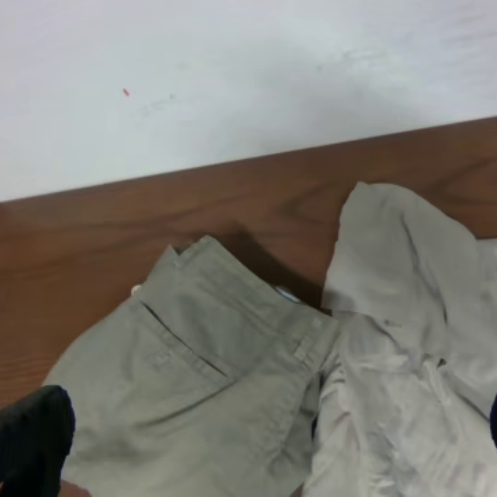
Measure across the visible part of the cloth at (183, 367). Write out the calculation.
Real span ≈ 27.3 cm
Edge pixels: (54, 367), (318, 367)
Span in pixels = 318 - 54 = 264 px
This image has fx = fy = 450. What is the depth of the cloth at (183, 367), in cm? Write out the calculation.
Depth = focal length · real span / span in pixels = 450 · 27.3 / 264 = 46.5 cm
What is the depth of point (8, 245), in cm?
73.8
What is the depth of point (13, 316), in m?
0.670
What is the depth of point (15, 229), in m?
0.748
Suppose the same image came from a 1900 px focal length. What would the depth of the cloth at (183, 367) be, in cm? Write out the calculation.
Depth = focal length · real span / span in pixels = 1900 · 27.3 / 264 = 196.5 cm
